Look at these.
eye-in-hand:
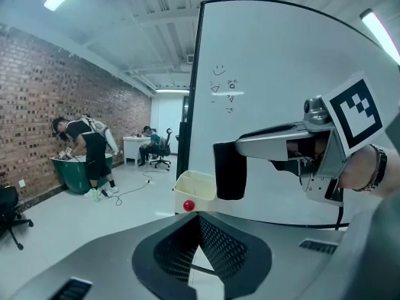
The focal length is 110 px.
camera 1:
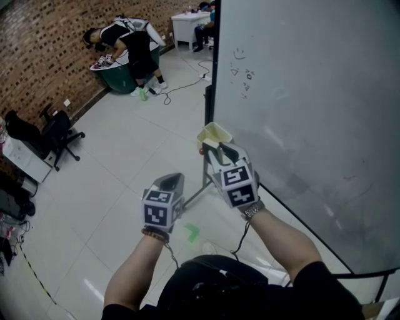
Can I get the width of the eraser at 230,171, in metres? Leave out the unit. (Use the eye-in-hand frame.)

0.052

